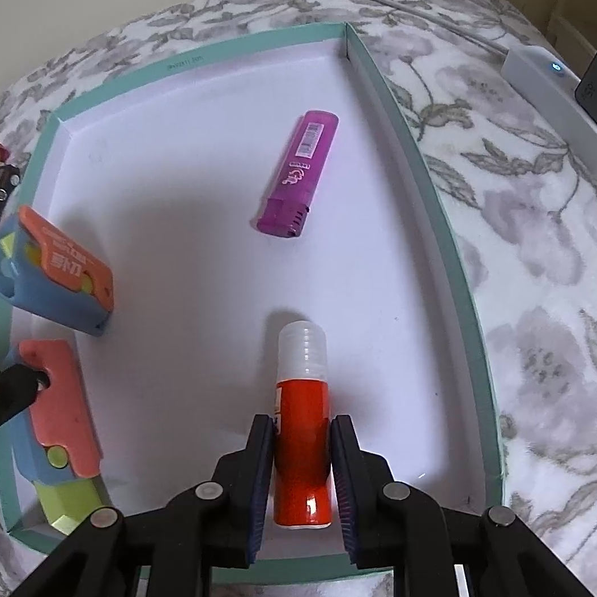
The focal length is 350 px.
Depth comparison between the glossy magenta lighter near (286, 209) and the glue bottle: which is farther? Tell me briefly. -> The glossy magenta lighter.
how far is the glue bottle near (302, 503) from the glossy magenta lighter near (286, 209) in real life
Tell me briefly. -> Somewhere around 12 centimeters.
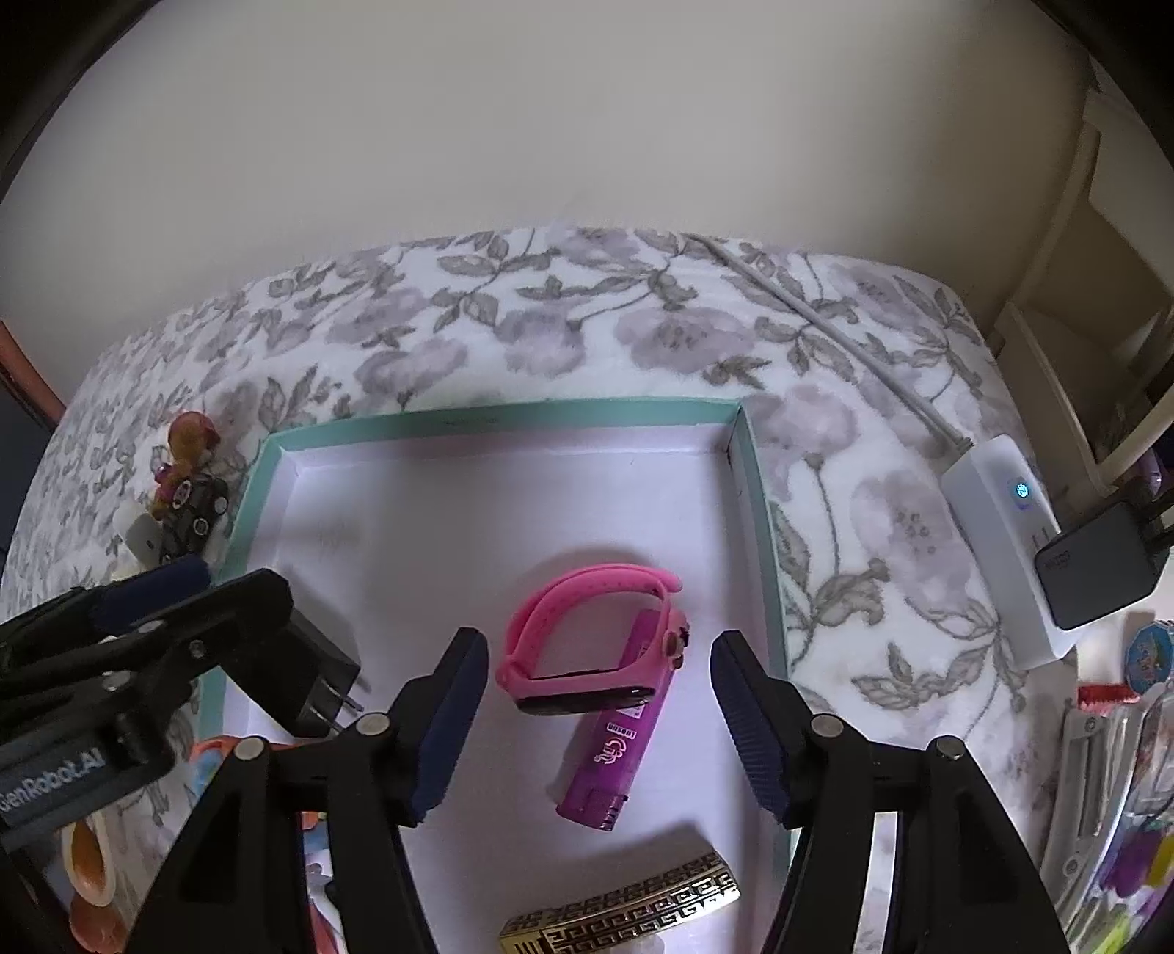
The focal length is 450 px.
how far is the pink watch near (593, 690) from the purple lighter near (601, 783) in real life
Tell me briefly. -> Somewhere around 4 centimeters.
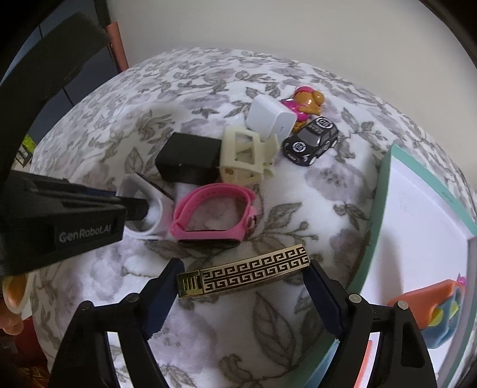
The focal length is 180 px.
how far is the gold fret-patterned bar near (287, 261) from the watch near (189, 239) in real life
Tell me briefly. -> Somewhere around 6 centimeters.
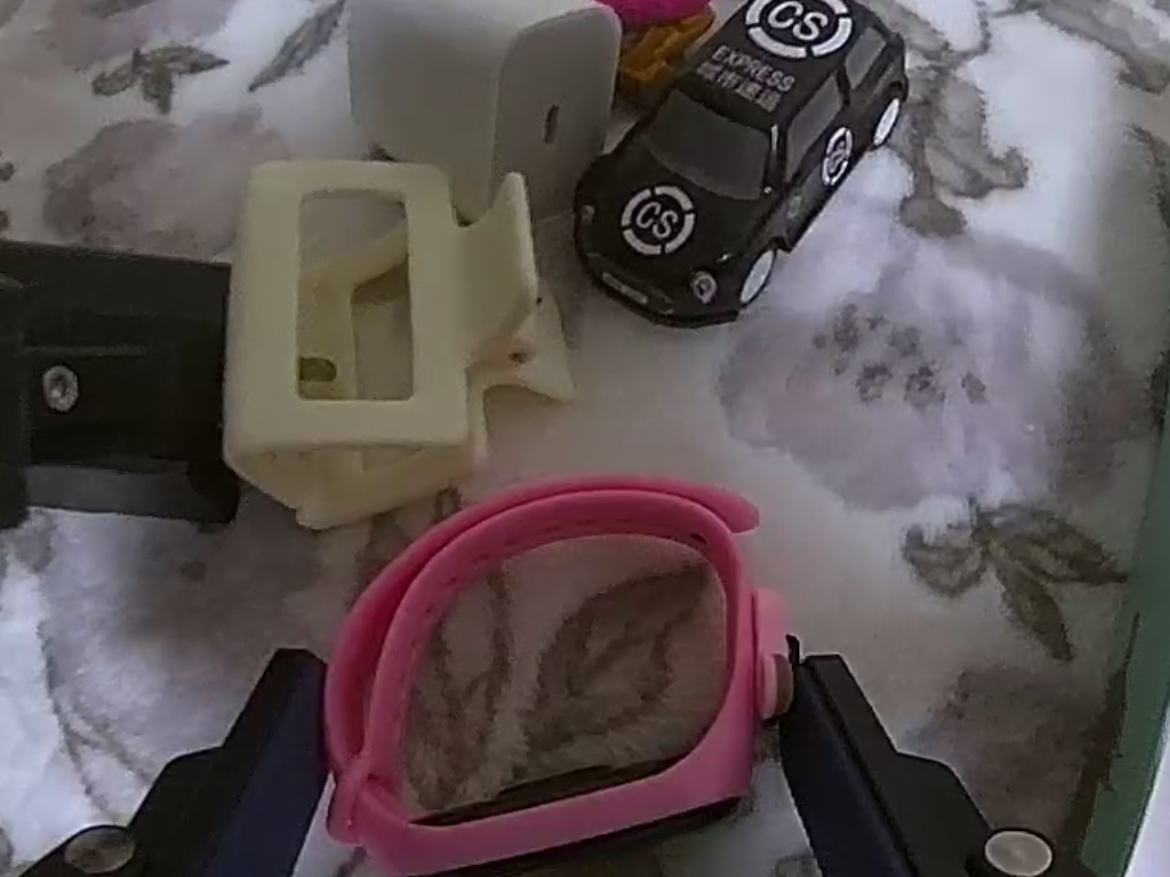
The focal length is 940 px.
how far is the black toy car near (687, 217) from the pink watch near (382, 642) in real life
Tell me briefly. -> Somewhere around 8 centimeters.
